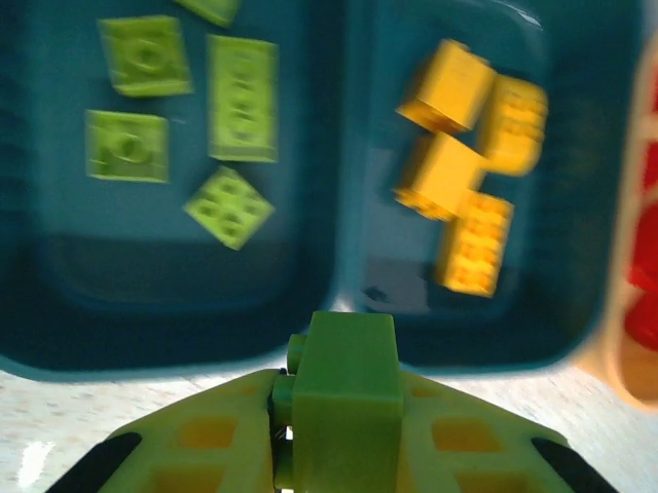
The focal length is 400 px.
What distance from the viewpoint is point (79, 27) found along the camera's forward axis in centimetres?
20.2

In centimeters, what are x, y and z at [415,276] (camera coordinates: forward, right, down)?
(26.8, 5.8, 2.1)

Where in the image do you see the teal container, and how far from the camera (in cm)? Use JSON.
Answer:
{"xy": [154, 308], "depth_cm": 22.3}

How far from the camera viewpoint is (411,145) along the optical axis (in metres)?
0.26

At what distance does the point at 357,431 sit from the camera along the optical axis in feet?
0.23

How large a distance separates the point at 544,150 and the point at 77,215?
294 mm

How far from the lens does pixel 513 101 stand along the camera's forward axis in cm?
25.4

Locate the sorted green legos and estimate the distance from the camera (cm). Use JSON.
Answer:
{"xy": [243, 99], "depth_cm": 21.6}

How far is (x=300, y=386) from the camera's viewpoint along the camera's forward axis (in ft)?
0.23

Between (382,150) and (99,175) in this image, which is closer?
(99,175)

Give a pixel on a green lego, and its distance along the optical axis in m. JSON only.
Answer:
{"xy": [344, 354], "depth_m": 0.081}

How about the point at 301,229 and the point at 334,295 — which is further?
the point at 301,229

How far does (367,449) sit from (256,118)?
0.19m

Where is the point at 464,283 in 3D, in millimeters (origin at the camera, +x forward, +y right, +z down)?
(257, 87, 24)

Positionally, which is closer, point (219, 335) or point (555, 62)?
point (219, 335)

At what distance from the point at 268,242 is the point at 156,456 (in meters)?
0.18

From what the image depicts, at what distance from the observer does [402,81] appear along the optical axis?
0.827 ft

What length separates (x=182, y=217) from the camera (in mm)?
224

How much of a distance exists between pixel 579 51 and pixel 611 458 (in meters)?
0.33

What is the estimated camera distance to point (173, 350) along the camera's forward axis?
0.611ft
